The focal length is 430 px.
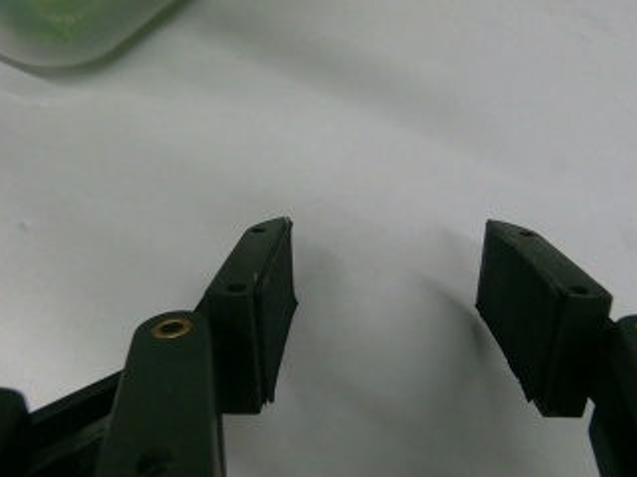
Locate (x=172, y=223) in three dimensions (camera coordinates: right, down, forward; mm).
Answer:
(-39, -4, 118)

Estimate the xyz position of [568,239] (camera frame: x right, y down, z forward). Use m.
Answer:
(0.073, 0.000, 0.121)

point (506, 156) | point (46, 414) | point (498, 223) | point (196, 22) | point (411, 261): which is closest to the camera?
point (46, 414)

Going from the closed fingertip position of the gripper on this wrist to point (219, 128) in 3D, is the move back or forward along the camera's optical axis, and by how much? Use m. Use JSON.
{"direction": "forward", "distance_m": 0.025}

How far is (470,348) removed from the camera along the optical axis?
0.10m

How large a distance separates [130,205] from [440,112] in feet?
0.33

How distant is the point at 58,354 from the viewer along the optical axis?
0.327ft

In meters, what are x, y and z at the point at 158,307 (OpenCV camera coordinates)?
(-0.038, 0.016, 0.106)

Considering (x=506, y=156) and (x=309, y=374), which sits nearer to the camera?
(x=309, y=374)

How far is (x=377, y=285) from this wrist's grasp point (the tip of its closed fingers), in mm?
6

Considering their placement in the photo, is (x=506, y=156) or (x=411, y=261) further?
(x=506, y=156)

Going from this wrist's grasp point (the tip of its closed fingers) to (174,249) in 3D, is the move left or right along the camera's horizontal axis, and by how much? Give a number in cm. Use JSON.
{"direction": "left", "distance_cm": 5.4}

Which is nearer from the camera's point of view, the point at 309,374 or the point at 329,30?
the point at 309,374

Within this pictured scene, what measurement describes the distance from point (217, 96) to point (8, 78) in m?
0.07

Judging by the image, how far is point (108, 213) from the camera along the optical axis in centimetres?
11.9

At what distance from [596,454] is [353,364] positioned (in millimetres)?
51

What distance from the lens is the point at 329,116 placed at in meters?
0.14

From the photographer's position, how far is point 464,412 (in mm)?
96

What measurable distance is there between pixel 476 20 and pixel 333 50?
0.215 ft

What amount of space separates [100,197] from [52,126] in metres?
0.03

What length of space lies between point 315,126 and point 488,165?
5.7cm

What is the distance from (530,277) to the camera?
0.07m

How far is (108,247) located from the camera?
0.11 metres

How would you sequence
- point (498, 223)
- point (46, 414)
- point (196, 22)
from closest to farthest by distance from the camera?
point (46, 414)
point (498, 223)
point (196, 22)

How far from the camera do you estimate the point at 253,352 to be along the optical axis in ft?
0.22

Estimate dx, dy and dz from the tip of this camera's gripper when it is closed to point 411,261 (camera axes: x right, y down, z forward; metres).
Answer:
(0.008, 0.000, 0.003)

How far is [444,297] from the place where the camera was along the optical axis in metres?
0.11
